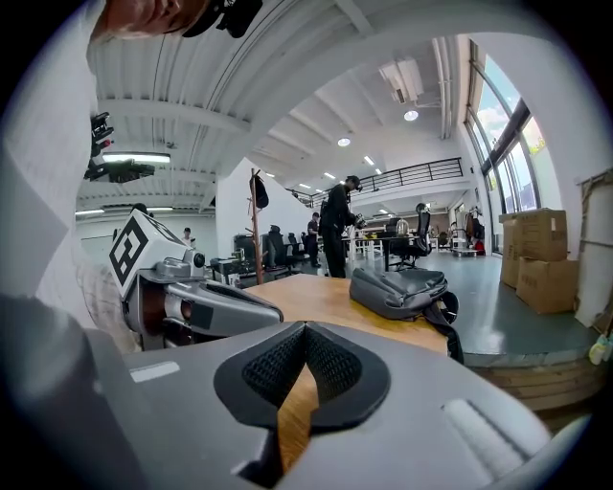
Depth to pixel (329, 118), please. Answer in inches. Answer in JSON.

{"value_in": 141.6}

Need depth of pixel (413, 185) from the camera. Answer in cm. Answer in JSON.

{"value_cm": 432.0}

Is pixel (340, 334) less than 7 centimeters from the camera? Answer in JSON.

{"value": false}

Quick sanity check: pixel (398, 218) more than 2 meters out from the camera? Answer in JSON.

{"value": true}

